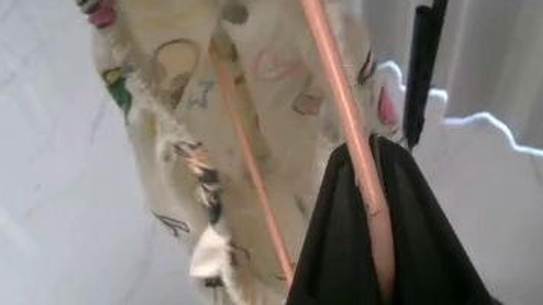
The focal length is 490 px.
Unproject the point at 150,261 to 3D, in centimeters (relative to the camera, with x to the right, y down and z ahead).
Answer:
(-29.6, 27.3, 125.4)

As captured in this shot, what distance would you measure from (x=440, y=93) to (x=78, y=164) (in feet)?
3.69

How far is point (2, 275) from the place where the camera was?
1257mm

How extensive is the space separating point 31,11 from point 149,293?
4.249 ft

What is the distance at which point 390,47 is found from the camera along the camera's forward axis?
61.93 inches

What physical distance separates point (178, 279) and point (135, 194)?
0.30 m

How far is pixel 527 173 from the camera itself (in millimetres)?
1335

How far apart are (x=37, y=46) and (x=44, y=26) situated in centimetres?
10.9

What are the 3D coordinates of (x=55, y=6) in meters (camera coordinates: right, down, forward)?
(-0.810, -0.552, 1.958)

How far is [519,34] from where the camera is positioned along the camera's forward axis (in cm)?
122.7

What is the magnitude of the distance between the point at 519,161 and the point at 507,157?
3.7 centimetres

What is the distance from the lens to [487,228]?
1240 mm

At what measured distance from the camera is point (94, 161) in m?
1.47

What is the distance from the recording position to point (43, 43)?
1.82 metres

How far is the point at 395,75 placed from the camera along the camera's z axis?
5.283ft

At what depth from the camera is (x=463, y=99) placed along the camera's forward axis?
146.0 cm

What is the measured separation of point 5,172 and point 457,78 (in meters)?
1.34

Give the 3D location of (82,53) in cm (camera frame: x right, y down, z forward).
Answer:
(-64.4, -34.0, 177.4)
